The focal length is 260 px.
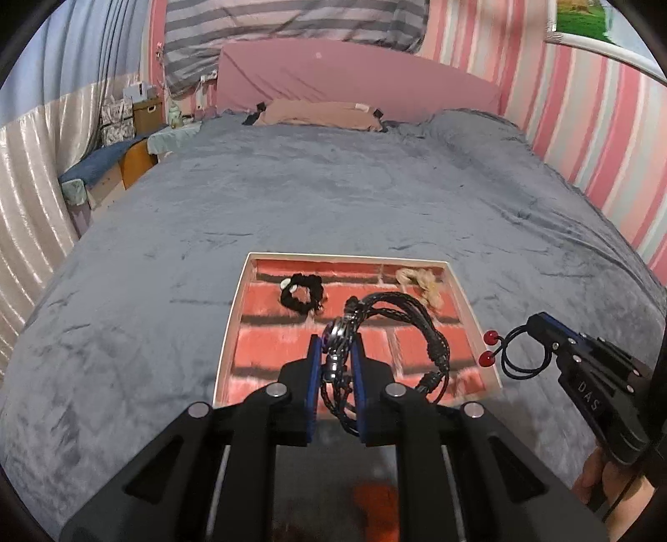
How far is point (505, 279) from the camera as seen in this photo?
45.3 centimetres

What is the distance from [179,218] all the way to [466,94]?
1897mm

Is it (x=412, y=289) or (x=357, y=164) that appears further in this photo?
(x=357, y=164)

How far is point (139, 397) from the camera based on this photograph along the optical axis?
8.56 inches

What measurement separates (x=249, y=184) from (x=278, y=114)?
3.002ft

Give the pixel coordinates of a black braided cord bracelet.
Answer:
(400, 317)

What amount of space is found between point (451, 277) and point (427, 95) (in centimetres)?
157.6

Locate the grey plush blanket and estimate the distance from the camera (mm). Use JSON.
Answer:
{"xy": [333, 188], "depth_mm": 633}

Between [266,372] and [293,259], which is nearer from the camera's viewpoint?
[266,372]

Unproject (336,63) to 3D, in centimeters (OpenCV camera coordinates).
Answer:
(0.8, -132.5, 122.6)

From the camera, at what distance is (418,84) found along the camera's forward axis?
4.251 feet

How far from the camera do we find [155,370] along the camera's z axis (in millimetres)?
249

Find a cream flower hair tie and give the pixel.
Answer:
(421, 284)

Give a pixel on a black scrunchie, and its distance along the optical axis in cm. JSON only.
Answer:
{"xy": [301, 294], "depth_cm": 37.3}

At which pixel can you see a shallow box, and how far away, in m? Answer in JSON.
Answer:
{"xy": [233, 317], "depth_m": 0.304}

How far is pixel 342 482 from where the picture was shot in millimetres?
195

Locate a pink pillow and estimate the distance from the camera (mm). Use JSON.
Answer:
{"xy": [321, 113], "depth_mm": 1272}

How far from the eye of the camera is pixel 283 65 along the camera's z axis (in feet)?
3.95

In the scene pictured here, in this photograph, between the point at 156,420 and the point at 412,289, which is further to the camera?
the point at 412,289

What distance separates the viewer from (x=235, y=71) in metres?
1.18

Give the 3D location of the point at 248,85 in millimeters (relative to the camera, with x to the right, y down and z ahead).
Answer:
(-558, -1210, 1259)

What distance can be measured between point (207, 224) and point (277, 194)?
0.621 feet

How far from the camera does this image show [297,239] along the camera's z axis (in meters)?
0.47
